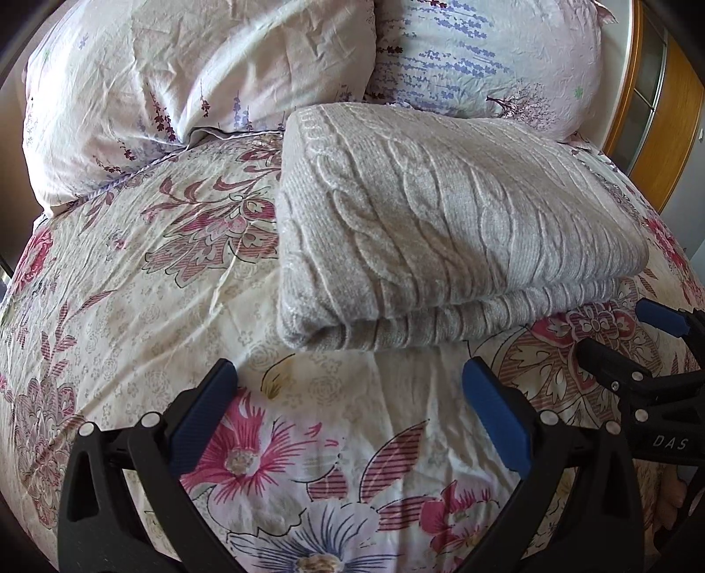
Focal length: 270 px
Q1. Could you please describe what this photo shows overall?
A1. A folded, light grey-beige cable-knit item lies on a flower-patterned cover, with two pale floral pillows behind it. Black gripper fingers with blue pads reach in from the bottom of the view, and part of another similar gripper is visible at the right.

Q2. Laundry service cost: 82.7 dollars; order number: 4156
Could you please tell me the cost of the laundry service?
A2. 82.7 dollars

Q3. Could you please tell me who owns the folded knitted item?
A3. I'm sorry, but the photo can't tell me who owns it.

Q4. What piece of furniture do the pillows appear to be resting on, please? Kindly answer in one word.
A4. Bed

Q5. Tell me the distance from the viewpoint to the floral bedspread at pixel [146, 308]. [cm] Just the number.
A5. 14.0

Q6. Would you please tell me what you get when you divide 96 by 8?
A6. Dividing 96 by 8 gives 12.

